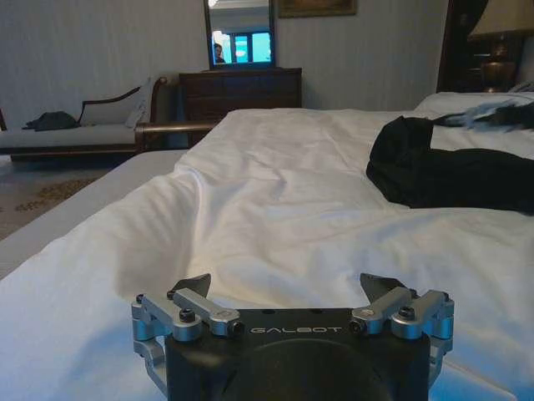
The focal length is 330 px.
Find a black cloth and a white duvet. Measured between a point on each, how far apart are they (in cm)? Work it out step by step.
Black cloth: at (58, 120), depth ≈ 332.4 cm
White duvet: at (271, 208), depth ≈ 46.0 cm
Difference across the image ≈ 230.7 cm
Depth difference = 332.4 − 46.0 = 286.4 cm
Distance = √(difference across the image² + depth difference²) = √(230.7² + 286.4²) = 367.8 cm
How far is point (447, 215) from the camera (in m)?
0.416
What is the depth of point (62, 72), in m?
3.442
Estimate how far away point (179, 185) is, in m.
0.545
